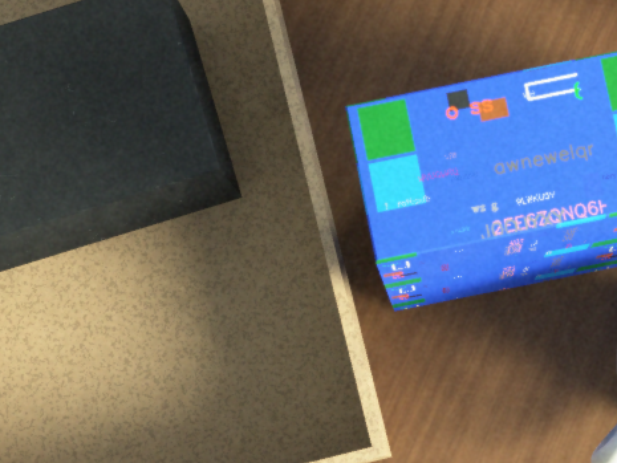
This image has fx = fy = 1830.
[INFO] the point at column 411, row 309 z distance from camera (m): 0.882
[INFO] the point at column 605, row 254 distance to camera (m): 0.806
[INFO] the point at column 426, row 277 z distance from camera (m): 0.762
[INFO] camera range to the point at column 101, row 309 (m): 0.891
